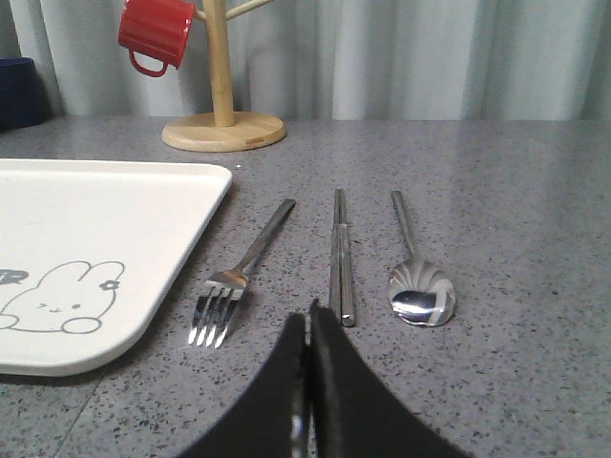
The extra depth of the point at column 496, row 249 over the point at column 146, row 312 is 84 millimetres.
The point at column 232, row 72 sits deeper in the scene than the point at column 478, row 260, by 329 millimetres.
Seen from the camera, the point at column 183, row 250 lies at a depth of 299 millimetres.
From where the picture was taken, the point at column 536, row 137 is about 558 millimetres away.
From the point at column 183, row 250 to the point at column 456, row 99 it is 461 millimetres.
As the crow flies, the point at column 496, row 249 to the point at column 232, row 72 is 448 millimetres.
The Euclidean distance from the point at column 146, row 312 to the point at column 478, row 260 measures 209 millimetres.
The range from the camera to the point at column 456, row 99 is 622 millimetres.
